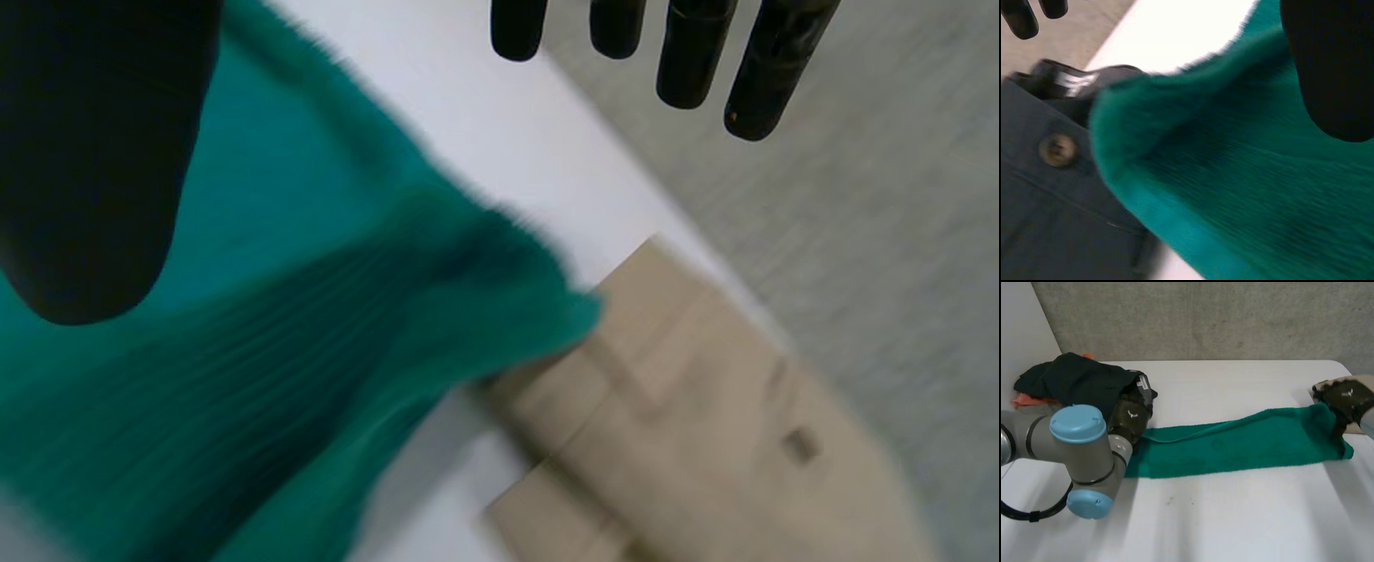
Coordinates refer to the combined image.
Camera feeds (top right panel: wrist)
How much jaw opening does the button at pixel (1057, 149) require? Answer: About 2.1 centimeters across.
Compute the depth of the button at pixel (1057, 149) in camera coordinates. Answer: Somewhere near 16.8 centimeters.
